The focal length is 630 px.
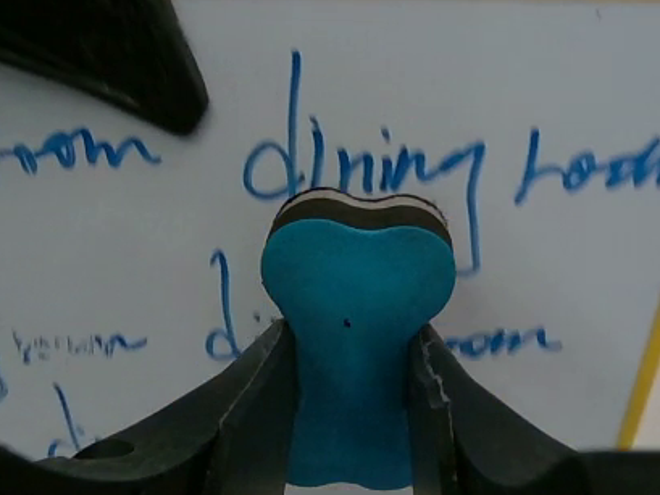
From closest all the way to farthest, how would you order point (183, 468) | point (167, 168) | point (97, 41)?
point (183, 468)
point (97, 41)
point (167, 168)

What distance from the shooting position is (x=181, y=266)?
0.195 meters

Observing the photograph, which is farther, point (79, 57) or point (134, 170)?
point (134, 170)

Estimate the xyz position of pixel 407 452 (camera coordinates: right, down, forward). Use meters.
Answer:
(0.018, 0.048, 0.145)

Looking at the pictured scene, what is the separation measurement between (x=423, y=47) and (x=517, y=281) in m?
0.074

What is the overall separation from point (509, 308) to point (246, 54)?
0.344ft

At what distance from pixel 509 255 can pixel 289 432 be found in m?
0.089

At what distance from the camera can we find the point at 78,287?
0.201m

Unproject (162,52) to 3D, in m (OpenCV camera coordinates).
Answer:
(-0.040, -0.047, 0.156)

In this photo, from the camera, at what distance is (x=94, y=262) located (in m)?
0.198

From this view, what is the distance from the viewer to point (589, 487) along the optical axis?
0.031 meters

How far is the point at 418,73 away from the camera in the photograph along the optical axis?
0.521 ft

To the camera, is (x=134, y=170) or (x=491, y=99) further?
(x=134, y=170)

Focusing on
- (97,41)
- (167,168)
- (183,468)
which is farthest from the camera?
(167,168)

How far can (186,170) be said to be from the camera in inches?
7.16

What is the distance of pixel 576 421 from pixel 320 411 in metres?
0.112

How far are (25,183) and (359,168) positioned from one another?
0.319 ft

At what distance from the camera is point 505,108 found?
0.160 metres

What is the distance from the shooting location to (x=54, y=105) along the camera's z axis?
177 millimetres

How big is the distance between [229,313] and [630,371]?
0.130 meters

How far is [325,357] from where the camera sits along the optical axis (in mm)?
133

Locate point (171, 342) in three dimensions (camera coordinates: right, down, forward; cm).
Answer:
(-5.1, 3.1, 20.8)

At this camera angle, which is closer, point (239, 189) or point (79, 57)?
point (79, 57)
